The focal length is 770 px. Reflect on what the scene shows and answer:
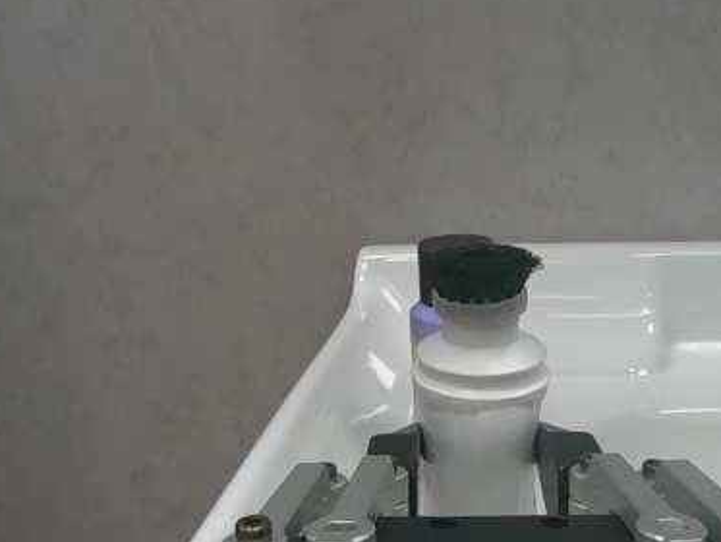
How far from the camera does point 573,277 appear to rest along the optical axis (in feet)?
1.673

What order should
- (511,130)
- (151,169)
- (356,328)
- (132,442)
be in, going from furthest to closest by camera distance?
(132,442) → (151,169) → (511,130) → (356,328)

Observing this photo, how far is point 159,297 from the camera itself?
0.619m

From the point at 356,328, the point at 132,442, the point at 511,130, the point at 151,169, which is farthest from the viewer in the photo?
the point at 132,442

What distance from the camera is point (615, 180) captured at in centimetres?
51.9

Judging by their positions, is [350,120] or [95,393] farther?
[95,393]

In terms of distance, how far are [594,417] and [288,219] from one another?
270 mm

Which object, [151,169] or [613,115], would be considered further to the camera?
[151,169]

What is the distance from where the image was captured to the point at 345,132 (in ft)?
1.812

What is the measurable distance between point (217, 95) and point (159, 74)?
0.045 metres

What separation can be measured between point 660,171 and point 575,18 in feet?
0.395

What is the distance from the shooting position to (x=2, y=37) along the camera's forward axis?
0.586 meters

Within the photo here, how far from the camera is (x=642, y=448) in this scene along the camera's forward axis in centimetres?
42.2

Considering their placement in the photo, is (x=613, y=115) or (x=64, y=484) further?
(x=64, y=484)

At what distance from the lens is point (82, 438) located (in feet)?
2.201

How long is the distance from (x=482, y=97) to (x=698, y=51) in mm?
149

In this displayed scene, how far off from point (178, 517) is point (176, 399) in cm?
11.3

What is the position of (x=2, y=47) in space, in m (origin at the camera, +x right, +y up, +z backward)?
(-0.262, 0.165, -0.588)

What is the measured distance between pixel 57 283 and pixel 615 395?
17.43 inches

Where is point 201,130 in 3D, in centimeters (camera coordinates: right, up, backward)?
(-11.5, 10.3, -57.4)

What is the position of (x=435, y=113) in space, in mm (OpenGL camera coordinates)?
(54, 112, -535)

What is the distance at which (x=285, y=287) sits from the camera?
59.5 centimetres

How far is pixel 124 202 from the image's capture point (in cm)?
60.3
